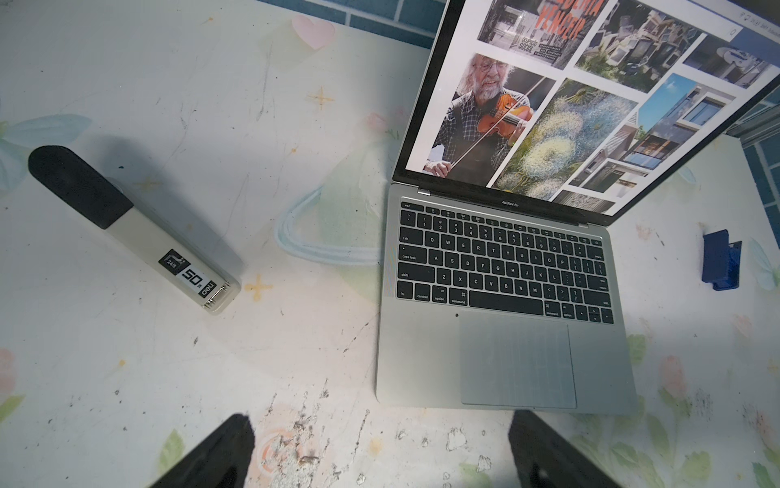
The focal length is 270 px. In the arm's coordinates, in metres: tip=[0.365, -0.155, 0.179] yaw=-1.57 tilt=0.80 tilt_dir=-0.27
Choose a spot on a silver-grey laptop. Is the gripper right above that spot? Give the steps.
Silver-grey laptop: pixel (570, 102)
Spot straight below the gripper: (333, 375)
Offset right in the picture ≈ 0.181 m
Offset up in the picture ≈ 0.213 m
Picture right, in the arm's axes = (cos(yaw), sin(yaw)) = (cos(-1.57), sin(-1.57)) = (0.001, -1.000)
Picture up, in the arm's axes = (-sin(yaw), cos(yaw)) = (1.000, 0.001)
Move = offset right × picture right + offset up × picture up = 0.181 × (0.001, -1.000) + 0.213 × (1.000, 0.001) = (0.213, -0.181) m
New position = tip + move = (0.365, -0.155) + (0.213, -0.181) = (0.578, -0.336) m
Distance to move = √(0.213² + (-0.181)²) = 0.280 m
Lined up (within 0.02 m)? 0.280 ≥ 0.02, so no
